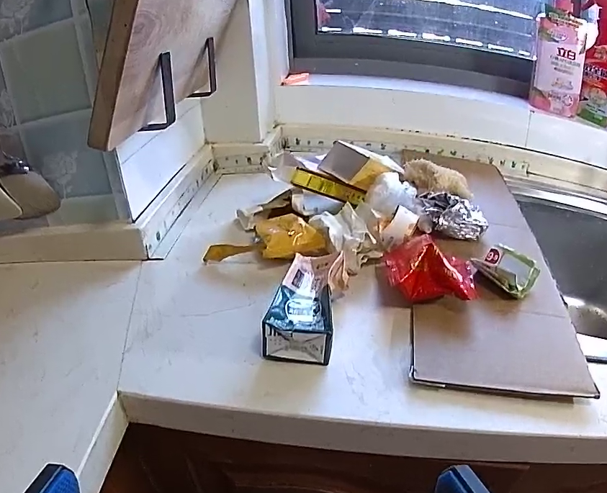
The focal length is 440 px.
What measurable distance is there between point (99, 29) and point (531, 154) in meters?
0.685

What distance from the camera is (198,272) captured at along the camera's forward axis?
17.50 inches

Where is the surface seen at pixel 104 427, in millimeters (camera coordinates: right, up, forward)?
(-148, -130, 286)

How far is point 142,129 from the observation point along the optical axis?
41.8 centimetres

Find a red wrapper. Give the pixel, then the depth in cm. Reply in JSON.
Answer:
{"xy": [428, 271], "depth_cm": 38.5}

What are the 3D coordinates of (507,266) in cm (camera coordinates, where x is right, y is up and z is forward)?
(20.8, -1.1, 42.1)

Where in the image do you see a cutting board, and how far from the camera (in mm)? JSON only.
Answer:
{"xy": [168, 11], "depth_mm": 350}

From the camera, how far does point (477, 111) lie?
70.1 cm

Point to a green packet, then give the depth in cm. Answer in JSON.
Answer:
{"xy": [508, 270], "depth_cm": 41.9}

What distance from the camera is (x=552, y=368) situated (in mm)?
318

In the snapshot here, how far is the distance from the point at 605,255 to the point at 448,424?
0.595 meters

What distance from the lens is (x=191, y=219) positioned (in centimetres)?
54.5

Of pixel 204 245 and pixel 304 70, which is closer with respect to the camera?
pixel 204 245

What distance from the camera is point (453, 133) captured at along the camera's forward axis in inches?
28.62

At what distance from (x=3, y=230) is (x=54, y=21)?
0.270 metres

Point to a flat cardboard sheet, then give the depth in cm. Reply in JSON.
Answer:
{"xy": [492, 342], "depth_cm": 34.6}

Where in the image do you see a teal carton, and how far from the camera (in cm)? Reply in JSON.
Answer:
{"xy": [299, 325], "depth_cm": 31.9}

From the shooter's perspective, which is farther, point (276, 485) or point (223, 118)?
point (223, 118)

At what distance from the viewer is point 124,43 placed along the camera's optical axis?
304 millimetres

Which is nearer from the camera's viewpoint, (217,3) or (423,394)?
(423,394)

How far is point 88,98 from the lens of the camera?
383 millimetres

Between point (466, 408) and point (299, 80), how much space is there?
0.613 m
